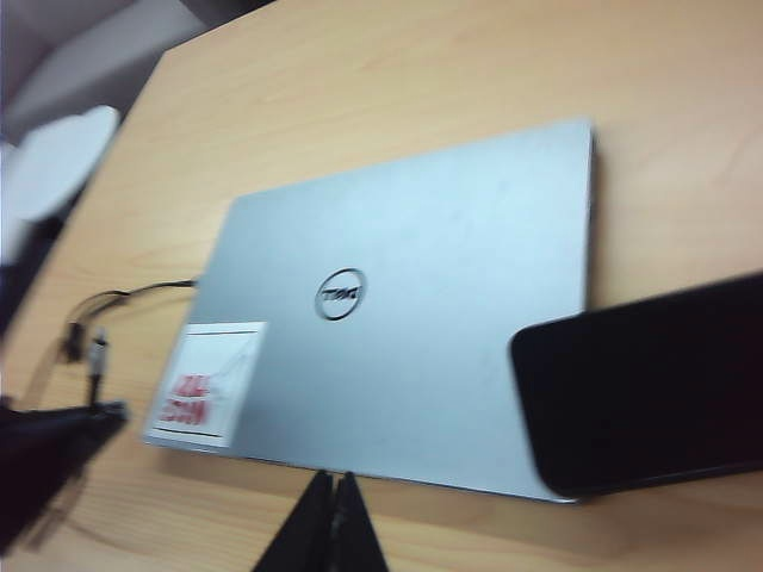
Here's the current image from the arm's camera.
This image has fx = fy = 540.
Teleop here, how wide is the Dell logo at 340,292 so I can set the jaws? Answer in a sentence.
To fit around the Dell logo at 340,292, the fingers should spread 4.0 centimetres.

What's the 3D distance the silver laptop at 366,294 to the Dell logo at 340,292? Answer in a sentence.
Going straight from the silver laptop at 366,294 to the Dell logo at 340,292 covers 2.3 centimetres.

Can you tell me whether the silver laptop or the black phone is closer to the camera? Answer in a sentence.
Between the silver laptop and the black phone, the one that comes first in depth is the black phone.

